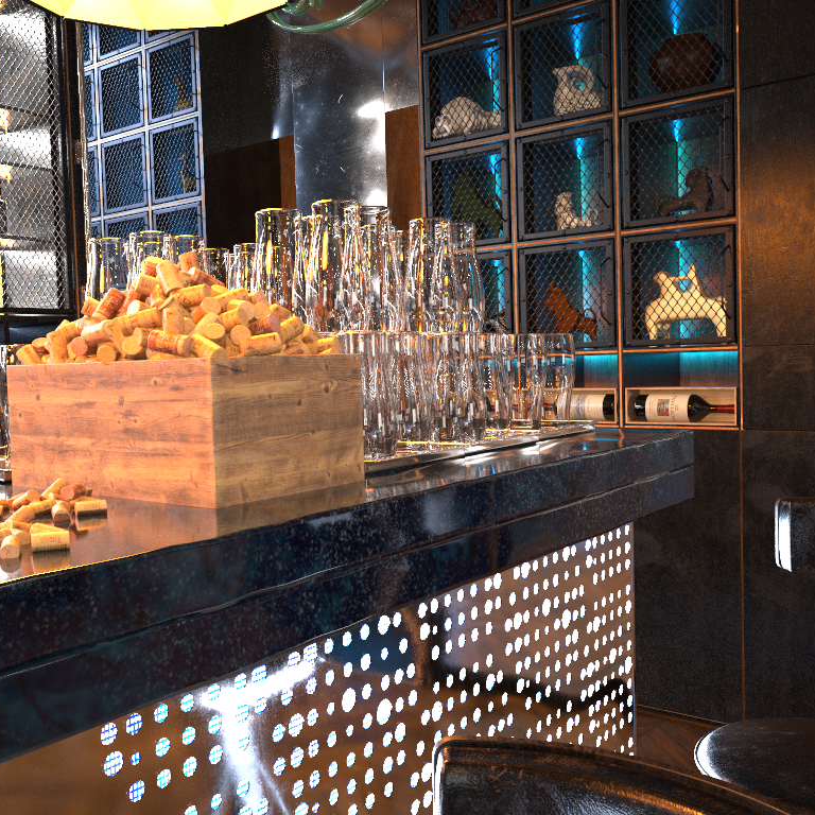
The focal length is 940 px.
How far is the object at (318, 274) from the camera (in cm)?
167.0
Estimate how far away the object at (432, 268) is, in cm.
173.5
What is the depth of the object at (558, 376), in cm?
202.7
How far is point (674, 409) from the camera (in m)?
3.347
